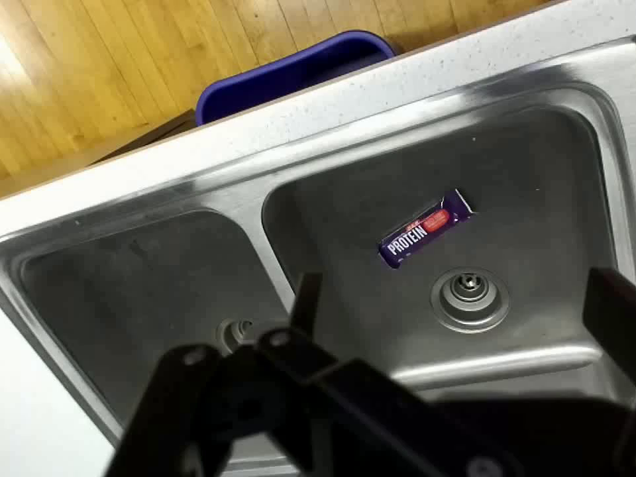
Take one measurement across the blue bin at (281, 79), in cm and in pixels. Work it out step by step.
Real size ≈ 35.7 cm
Edges: (196, 106), (383, 39)
Size in the image = √((383 − 196)² + (106 − 39)²) = 199 px
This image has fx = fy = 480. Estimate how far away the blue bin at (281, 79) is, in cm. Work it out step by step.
Distance = focal length × real size / size in the image = 480 × 35.7 / 199 = 86.1 cm
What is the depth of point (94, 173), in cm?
55.4
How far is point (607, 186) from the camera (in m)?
0.464
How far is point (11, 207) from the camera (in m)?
0.594
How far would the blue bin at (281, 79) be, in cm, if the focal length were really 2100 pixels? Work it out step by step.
Distance = focal length × real size / size in the image = 2100 × 35.7 / 199 = 376.7 cm
